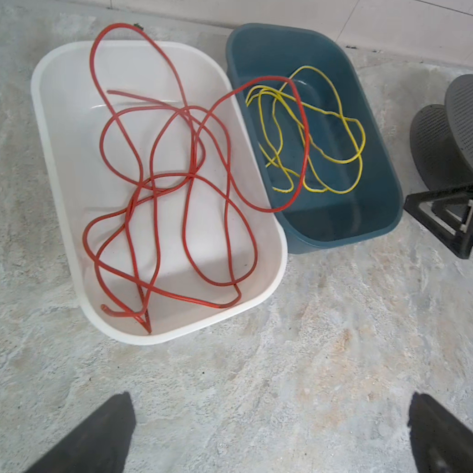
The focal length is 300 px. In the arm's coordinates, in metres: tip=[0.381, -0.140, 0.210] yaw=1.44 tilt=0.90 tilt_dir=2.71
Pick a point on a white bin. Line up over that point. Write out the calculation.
White bin: at (46, 142)
Going straight down, the gripper lands at: (188, 381)
Offset right in the picture ≈ -0.123 m
Offset up in the picture ≈ 0.156 m
Picture right, in the arm's axes = (cos(yaw), sin(yaw)) = (cos(1.44), sin(1.44)) = (0.130, 0.991)
Picture up, in the arm's axes = (-sin(yaw), cos(yaw)) = (-0.991, 0.130)
Move = offset right × picture right + offset up × picture up = -0.123 × (0.130, 0.991) + 0.156 × (-0.991, 0.130) = (-0.171, -0.102) m
Goal = tip + move = (0.381, -0.140) + (-0.171, -0.102) = (0.210, -0.242) m
Length of the move = √((-0.171)² + (-0.102)²) = 0.199 m
Lined up before the move (within 0.02 m)? 0.199 ≥ 0.02, so no
